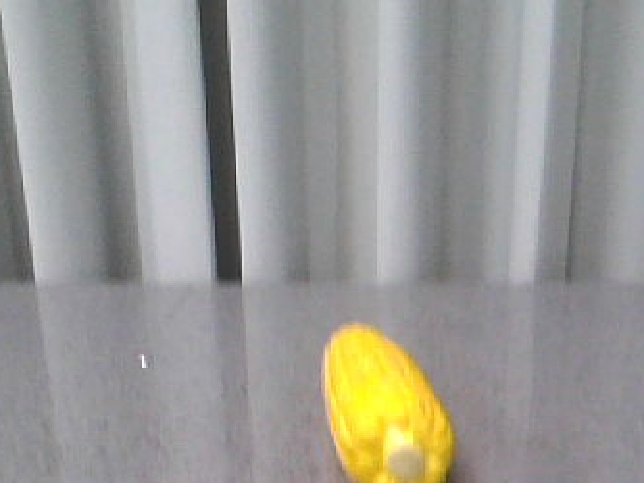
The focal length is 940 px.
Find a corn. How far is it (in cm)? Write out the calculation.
Pixel: (387, 414)
Endpoints: (332, 433), (437, 395)
Apparent span = sqrt((437 - 332)**2 + (433 - 395)**2) = 112 px
Physical span ~ 4.9 cm
Depth = focal length * physical span / apparent span = 940 * 4.9 / 112 = 41.1 cm
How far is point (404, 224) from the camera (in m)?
0.760
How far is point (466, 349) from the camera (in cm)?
62.2
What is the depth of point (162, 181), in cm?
77.6
